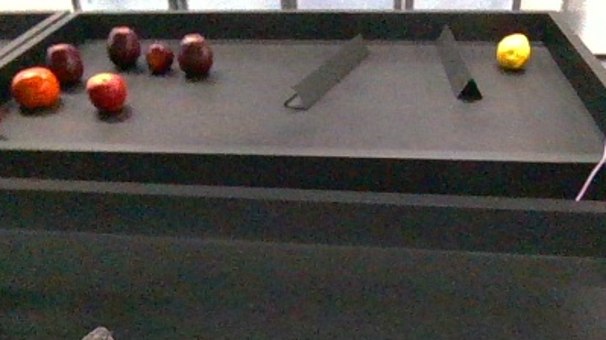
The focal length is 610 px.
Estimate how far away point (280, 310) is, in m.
0.675
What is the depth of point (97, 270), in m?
0.743
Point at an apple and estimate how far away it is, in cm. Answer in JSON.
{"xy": [105, 87], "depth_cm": 110.8}
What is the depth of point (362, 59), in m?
1.337
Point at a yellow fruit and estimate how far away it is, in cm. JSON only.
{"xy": [514, 52], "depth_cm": 125.3}
